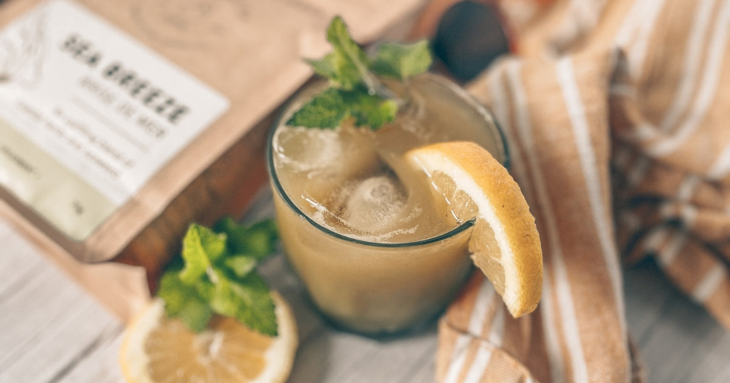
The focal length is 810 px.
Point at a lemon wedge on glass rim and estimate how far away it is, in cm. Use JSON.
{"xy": [491, 214], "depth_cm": 24.5}
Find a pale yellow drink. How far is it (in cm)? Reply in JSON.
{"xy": [375, 209], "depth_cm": 26.8}
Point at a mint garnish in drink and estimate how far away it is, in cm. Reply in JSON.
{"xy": [359, 81], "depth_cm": 29.5}
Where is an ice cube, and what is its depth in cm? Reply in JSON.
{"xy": [326, 152], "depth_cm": 28.6}
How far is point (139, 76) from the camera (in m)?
0.321
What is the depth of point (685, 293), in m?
0.341
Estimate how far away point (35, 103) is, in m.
0.313
